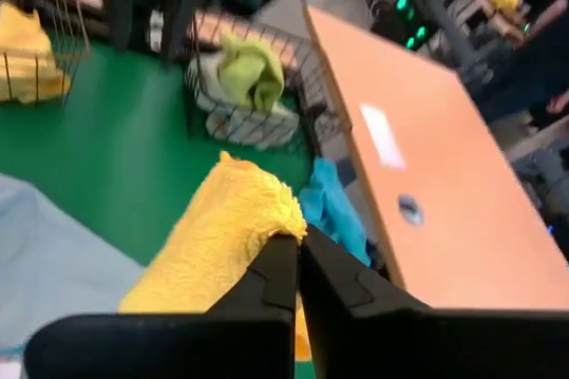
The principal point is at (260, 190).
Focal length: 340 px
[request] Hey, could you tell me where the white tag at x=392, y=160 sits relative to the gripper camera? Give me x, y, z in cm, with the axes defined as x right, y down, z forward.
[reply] (31.8, -6.5, 80.5)
